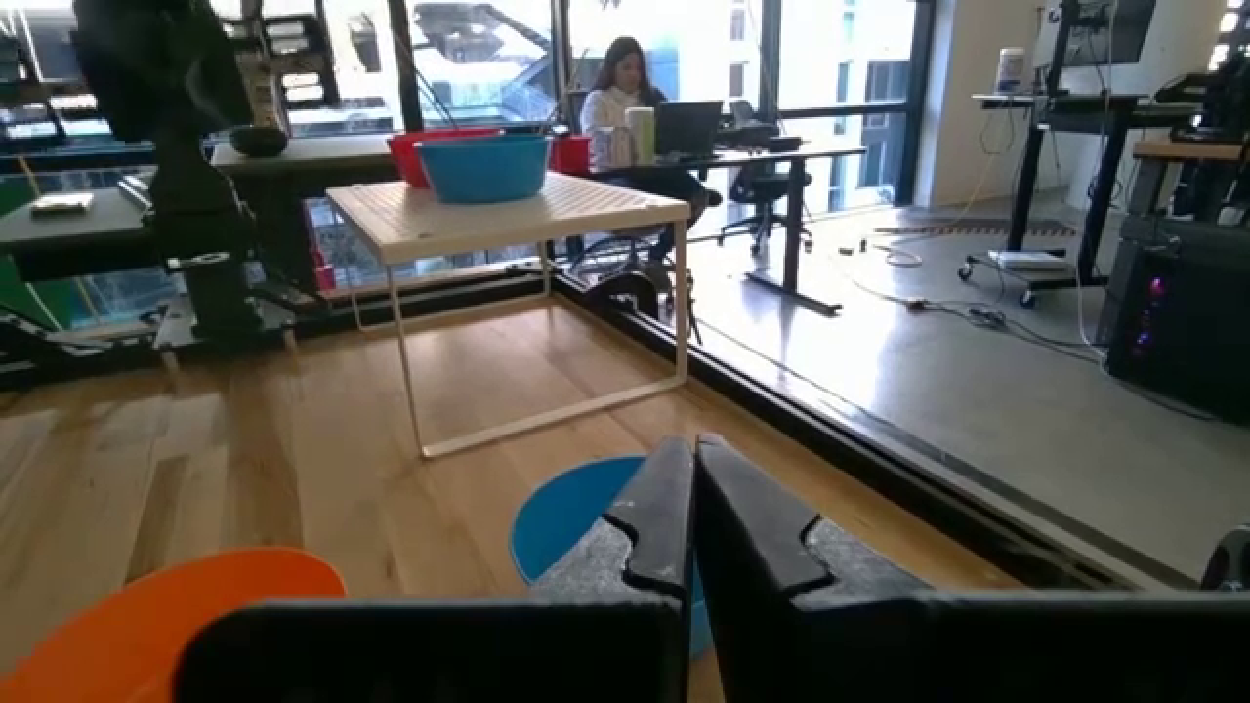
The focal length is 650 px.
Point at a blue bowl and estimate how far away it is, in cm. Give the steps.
Position in the image: (483, 168)
Opposite edges: (427, 175), (545, 165)
Apparent span = √((545 − 427)² + (175 − 165)²) = 118 px
Physical span ≈ 9.8 cm
Depth = focal length × physical span / apparent span = 650 × 9.8 / 118 = 54.0 cm
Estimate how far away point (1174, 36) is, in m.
2.57
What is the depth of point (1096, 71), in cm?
272.2
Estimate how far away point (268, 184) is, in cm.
106.2
